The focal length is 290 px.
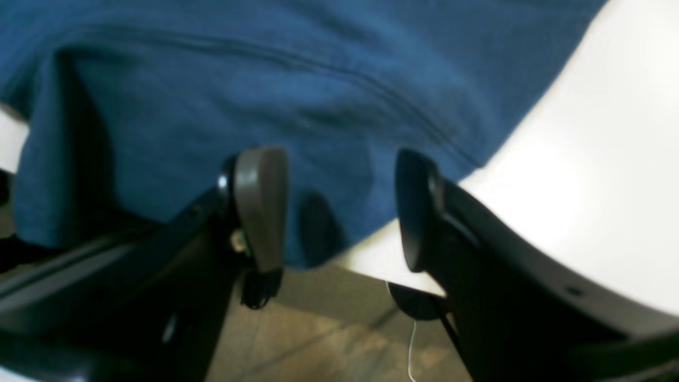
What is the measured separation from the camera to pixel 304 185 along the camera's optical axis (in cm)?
13.8

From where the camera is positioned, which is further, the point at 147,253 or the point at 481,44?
the point at 481,44

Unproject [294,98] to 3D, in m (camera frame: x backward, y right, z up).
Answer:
(-0.125, -0.020, 0.040)

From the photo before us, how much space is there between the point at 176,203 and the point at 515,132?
16.4 centimetres

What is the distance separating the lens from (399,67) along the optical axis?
0.121 meters

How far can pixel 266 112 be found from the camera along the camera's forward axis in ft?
0.422

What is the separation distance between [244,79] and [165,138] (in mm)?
47

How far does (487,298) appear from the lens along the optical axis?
0.068m

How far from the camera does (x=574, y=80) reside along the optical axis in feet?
0.415

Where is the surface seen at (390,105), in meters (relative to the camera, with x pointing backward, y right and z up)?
(-0.121, 0.021, 0.036)

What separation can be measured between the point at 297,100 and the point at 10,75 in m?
0.134

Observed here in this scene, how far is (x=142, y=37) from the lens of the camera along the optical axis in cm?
12.4

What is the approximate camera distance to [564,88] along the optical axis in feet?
0.417

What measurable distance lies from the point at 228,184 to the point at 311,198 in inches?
2.32

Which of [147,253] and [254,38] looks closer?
[147,253]

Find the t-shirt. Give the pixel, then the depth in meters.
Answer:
(318, 79), 0.124 meters

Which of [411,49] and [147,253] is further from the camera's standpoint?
[411,49]

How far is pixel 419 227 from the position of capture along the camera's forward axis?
0.295 feet
